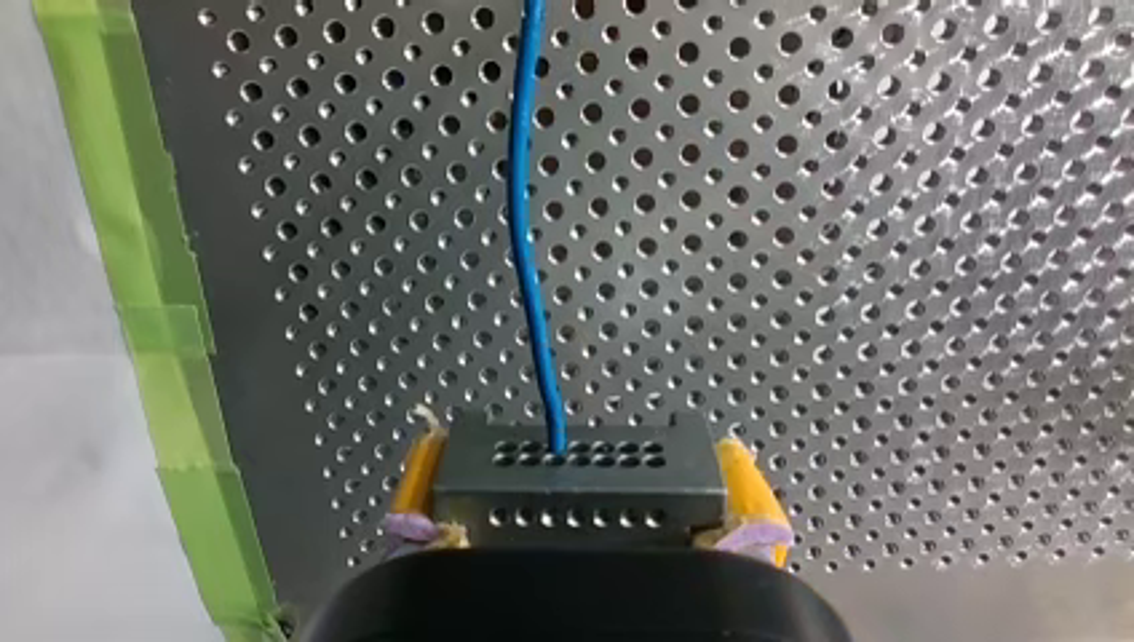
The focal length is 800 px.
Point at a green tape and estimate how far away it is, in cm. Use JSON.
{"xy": [143, 199], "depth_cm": 36.0}
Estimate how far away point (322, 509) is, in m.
0.434
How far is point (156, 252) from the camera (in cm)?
37.1
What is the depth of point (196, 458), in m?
0.422
